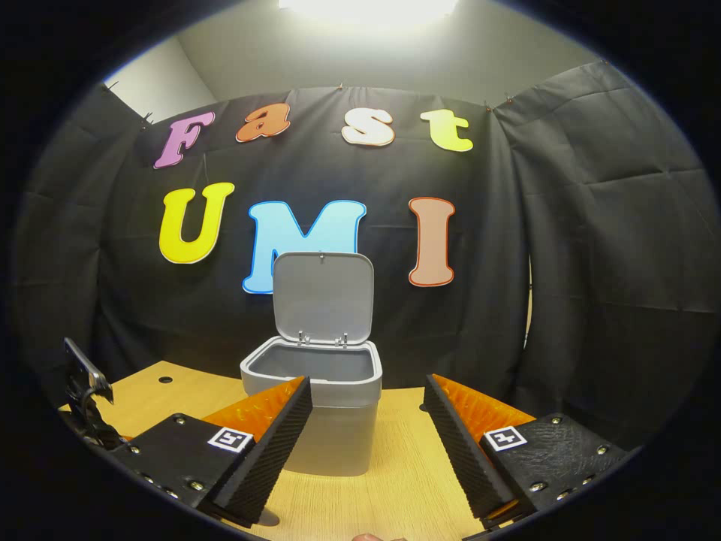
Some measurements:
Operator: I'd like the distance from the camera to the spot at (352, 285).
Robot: 43.0 cm
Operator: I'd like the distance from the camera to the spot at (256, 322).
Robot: 65.4 cm
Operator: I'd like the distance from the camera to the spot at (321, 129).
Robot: 70.1 cm
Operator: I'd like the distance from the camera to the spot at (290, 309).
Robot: 43.5 cm
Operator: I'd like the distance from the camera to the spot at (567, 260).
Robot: 49.7 cm
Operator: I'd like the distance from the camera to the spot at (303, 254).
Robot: 42.0 cm
